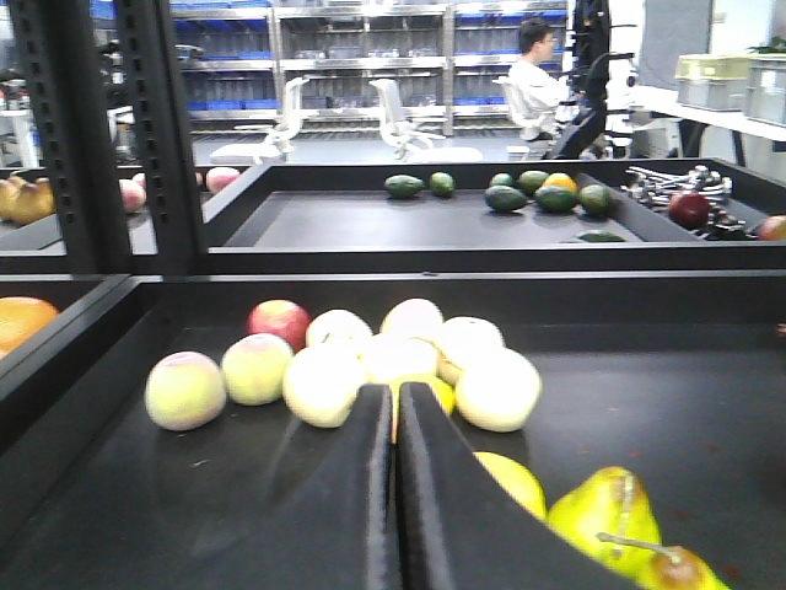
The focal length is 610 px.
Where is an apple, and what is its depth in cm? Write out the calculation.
Location: (184, 392)
Endpoints: (174, 354), (193, 428)
Apparent size = √((193 − 174)² + (428 − 354)²) = 76 px
True size ≈ 7.7 cm
Distance from the camera = focal length × true size ÷ apparent size = 610 × 7.7 ÷ 76 = 61.8 cm
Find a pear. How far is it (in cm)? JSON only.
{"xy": [609, 503], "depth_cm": 40.4}
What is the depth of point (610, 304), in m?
0.819
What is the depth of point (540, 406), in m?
0.645
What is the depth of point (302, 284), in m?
0.824
